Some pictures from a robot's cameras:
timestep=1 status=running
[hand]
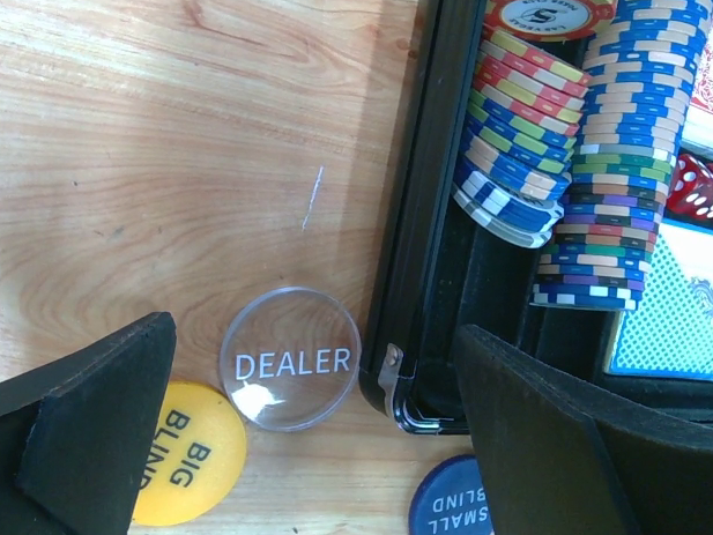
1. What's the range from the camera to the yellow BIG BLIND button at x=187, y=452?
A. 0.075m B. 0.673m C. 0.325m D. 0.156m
D.
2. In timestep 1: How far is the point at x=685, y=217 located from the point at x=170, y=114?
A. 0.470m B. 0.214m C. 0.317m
B.
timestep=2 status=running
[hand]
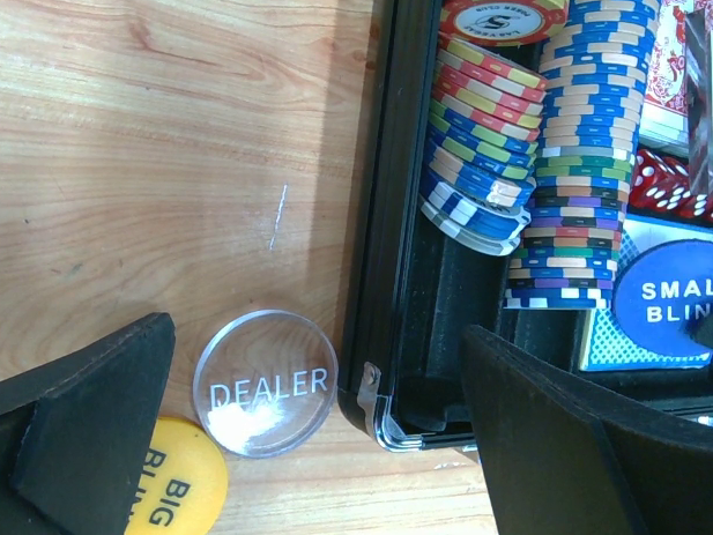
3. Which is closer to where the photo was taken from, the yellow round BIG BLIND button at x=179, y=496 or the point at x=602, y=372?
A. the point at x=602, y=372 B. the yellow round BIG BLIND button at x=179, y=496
B.
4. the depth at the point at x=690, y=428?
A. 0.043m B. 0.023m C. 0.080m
C.
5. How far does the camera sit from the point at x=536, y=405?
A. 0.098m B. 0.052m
A.
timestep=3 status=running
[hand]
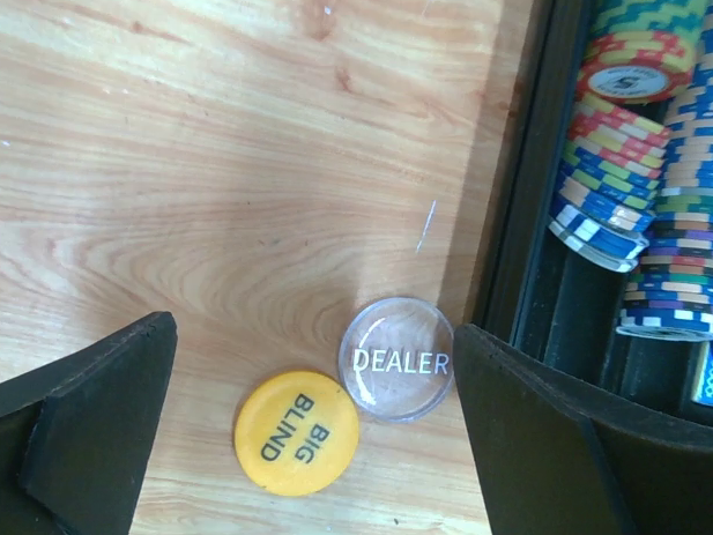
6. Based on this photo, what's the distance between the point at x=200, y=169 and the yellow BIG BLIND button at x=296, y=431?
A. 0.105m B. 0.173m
A.
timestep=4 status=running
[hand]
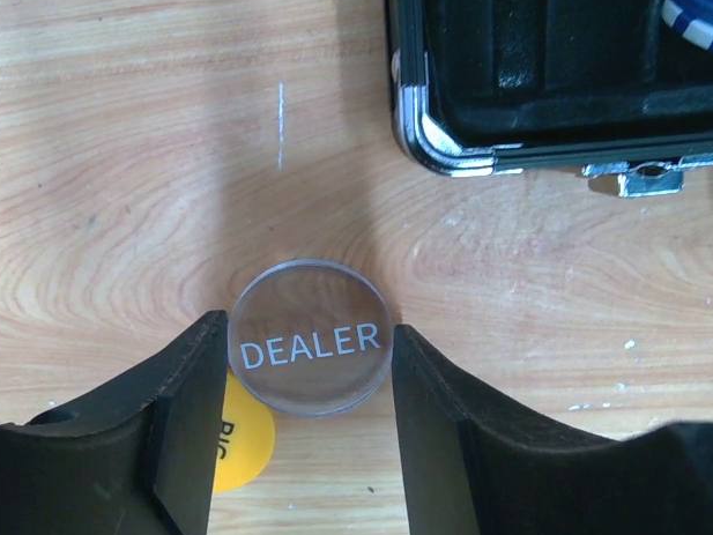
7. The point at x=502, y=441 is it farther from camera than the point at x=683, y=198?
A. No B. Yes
A.
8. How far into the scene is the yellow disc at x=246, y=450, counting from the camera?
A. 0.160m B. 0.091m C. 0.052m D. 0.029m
A.
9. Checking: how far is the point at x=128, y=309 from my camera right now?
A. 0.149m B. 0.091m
A.
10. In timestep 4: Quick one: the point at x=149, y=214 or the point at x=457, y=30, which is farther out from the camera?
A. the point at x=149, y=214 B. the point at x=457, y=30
A.
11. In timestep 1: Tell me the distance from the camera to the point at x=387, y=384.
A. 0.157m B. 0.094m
A.
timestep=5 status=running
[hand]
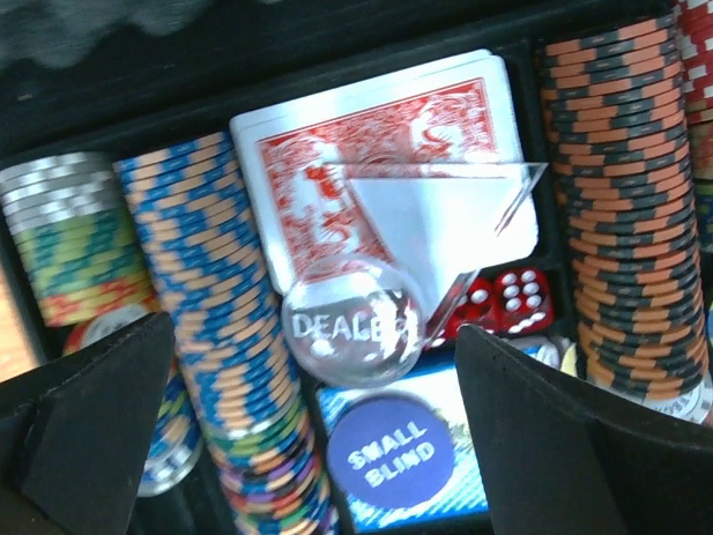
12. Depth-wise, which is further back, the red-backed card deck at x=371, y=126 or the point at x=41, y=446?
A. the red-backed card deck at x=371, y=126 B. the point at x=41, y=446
A.
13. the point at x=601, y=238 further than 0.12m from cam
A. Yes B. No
A.
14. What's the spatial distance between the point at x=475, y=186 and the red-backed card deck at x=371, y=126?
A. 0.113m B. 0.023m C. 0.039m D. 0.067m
C.
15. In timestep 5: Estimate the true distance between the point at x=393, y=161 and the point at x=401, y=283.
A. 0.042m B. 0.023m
A.
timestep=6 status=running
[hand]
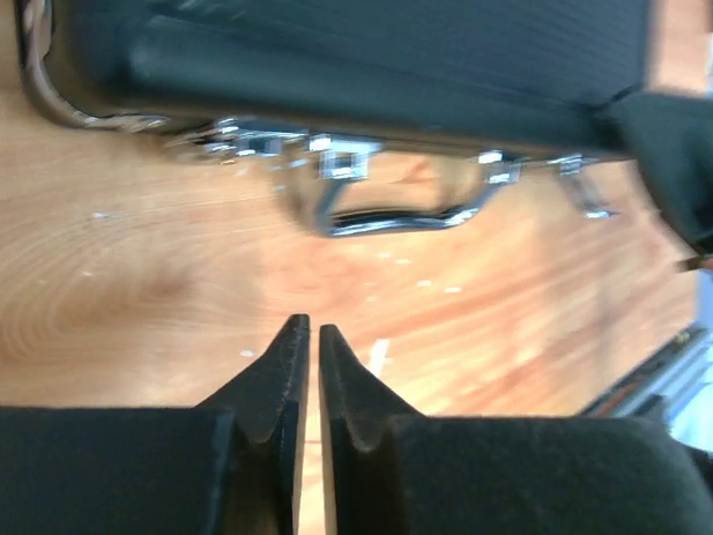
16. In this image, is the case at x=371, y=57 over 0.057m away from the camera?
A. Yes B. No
A.
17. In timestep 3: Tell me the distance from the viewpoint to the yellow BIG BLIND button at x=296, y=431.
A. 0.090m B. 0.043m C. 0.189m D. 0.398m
C.
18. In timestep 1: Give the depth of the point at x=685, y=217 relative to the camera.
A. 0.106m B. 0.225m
B.
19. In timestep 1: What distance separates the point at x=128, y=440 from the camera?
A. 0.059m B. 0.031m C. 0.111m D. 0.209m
C.
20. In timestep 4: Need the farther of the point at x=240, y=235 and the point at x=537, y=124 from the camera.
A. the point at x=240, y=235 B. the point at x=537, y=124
A.
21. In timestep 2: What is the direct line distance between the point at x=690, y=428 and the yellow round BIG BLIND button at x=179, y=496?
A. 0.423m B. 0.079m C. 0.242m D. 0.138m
D.
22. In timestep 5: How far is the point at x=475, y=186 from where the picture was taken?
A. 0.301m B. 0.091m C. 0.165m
C.
